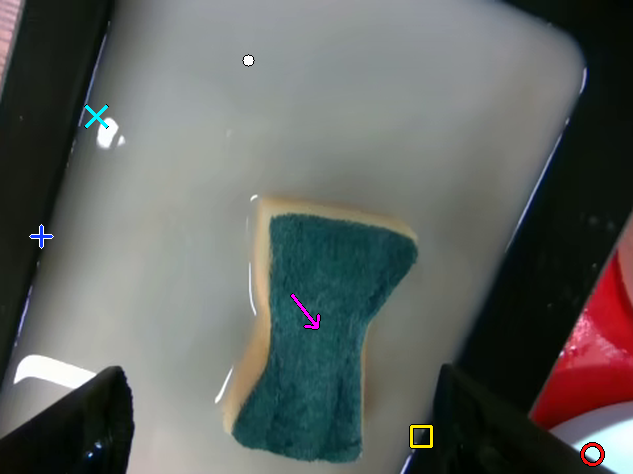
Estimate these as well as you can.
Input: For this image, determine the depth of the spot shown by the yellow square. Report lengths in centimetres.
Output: 19.0
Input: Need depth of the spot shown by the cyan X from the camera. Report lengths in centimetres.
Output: 14.6
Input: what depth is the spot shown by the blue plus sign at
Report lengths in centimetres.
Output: 14.8
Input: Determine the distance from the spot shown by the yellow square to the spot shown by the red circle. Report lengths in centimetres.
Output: 7.6
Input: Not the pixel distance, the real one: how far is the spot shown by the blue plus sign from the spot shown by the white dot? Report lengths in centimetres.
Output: 9.8
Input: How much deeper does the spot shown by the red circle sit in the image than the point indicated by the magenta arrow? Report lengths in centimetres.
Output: 5.3
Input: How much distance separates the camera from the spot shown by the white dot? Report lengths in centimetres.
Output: 15.1
